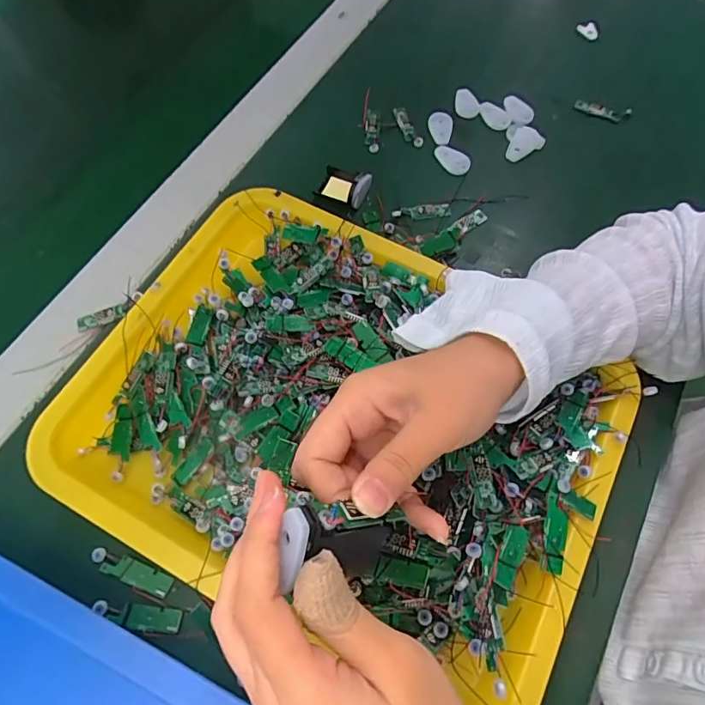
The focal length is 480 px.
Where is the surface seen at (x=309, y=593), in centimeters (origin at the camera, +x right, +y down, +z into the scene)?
(-1.4, 8.0, 15.7)

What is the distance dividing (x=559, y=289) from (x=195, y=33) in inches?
51.70

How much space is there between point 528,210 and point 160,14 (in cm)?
117.9

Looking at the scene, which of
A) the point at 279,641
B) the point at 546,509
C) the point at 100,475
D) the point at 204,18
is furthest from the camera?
the point at 204,18

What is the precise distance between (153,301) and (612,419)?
318 mm

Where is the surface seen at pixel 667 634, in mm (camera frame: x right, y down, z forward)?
(172, 153, 255)

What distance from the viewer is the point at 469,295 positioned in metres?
0.284

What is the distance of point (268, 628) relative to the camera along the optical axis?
15.1 centimetres

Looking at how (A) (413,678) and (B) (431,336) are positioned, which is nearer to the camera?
(A) (413,678)

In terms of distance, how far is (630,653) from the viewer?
0.903ft

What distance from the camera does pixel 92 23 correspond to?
1.213 m

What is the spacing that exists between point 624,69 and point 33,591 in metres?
0.725

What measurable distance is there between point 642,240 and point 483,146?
0.202 metres

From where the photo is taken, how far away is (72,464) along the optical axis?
0.302m

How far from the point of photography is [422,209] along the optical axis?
0.411 meters

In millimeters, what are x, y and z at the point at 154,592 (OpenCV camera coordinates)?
(-120, 145, 288)

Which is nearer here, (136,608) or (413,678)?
(413,678)

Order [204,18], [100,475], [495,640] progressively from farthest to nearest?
[204,18], [100,475], [495,640]

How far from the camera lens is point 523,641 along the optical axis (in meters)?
0.263

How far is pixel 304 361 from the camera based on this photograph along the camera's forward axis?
31.8 centimetres

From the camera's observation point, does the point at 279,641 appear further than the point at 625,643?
No

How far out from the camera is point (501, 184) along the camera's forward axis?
1.393 ft

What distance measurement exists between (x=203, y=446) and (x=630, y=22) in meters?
0.607
